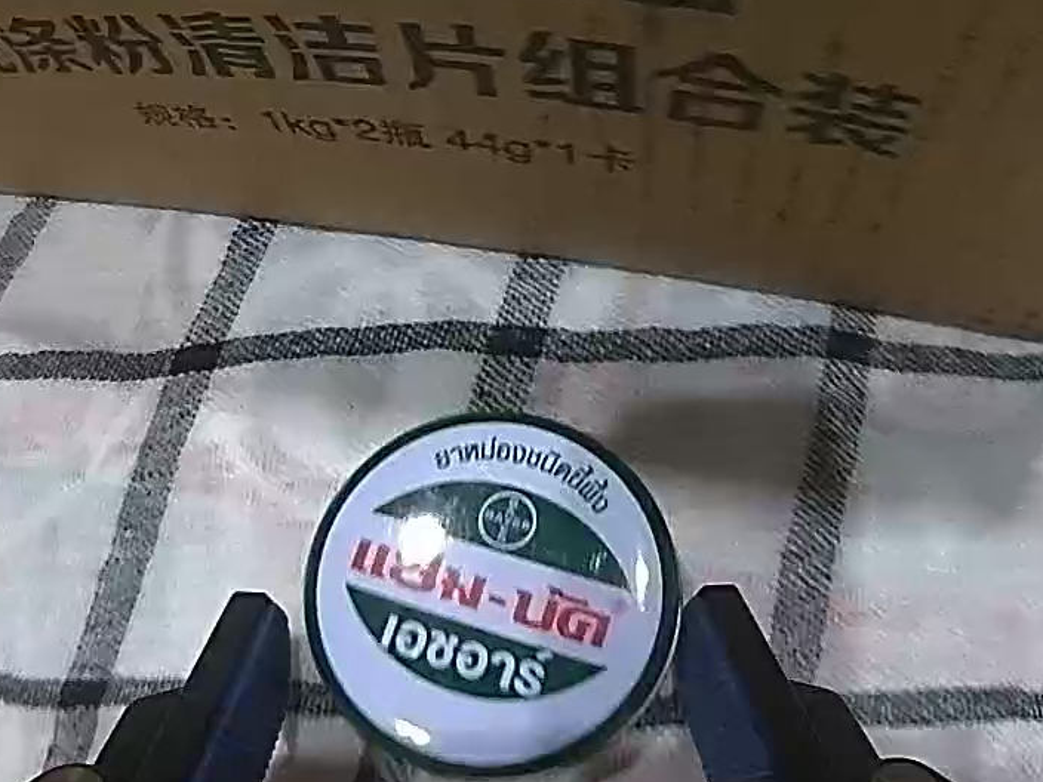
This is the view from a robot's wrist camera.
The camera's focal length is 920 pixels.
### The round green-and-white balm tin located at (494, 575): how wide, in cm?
approximately 4.7 centimeters

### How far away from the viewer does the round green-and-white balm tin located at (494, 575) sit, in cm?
approximately 11.1 centimeters

